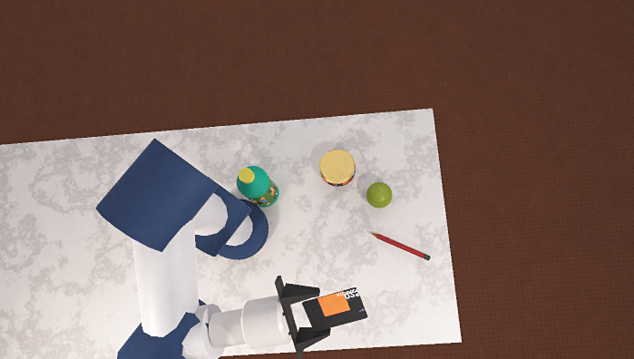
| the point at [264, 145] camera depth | 103.7 centimeters |
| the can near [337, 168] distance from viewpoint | 96.0 centimeters |
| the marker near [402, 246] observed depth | 91.7 centimeters |
